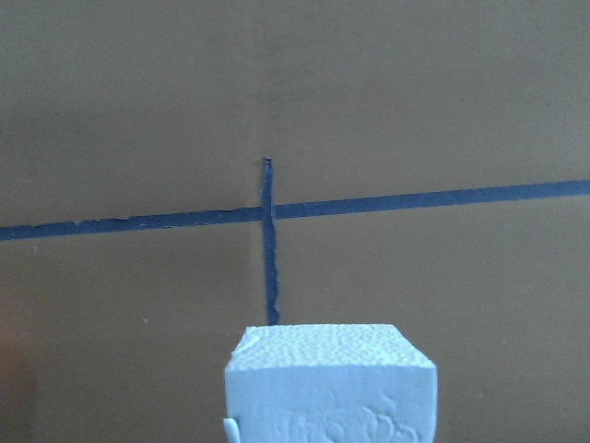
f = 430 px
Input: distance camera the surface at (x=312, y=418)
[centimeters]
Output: around 13.0cm
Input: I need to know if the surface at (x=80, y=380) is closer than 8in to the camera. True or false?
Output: false
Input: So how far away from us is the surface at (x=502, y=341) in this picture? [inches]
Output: around 11.6in
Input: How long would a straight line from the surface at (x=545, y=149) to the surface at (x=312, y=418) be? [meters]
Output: around 0.253m
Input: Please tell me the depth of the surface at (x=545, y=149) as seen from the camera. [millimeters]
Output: around 289mm
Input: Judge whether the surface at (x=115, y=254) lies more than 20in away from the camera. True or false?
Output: false
